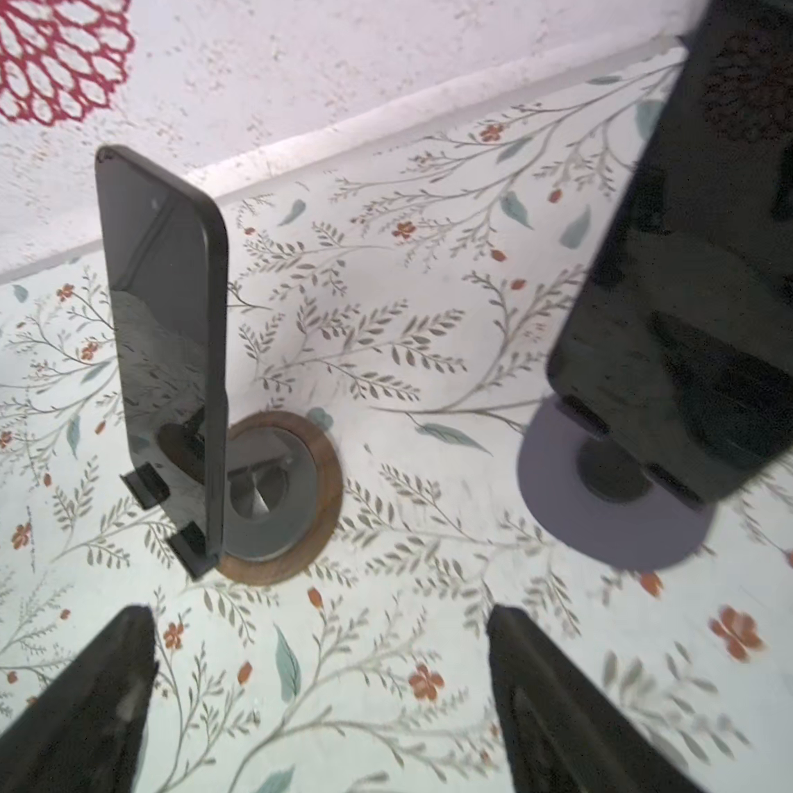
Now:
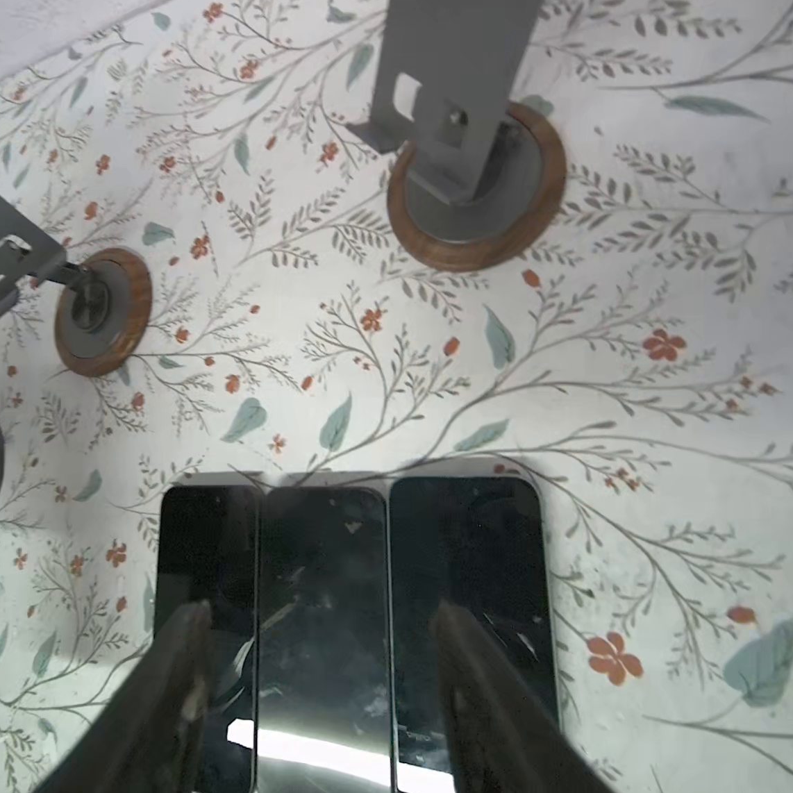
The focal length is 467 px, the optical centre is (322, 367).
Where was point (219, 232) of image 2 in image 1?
[42, 520]
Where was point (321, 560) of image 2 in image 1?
out of view
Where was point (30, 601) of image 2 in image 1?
out of view
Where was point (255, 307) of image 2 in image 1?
[65, 612]
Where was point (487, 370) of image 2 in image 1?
[275, 704]
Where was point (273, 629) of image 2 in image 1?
out of view
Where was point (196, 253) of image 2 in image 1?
[17, 542]
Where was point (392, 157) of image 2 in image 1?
hidden
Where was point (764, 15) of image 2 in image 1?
[481, 359]
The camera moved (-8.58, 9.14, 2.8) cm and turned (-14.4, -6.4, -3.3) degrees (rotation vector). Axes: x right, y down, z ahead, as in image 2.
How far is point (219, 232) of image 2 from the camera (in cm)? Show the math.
In image 1: (42, 520)
Lens distortion: small, but non-square pixels can throw off triangulation
Depth ~ 32.6 cm
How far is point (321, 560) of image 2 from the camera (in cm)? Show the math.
In image 1: out of view, so can't triangulate
Depth ~ 24.0 cm
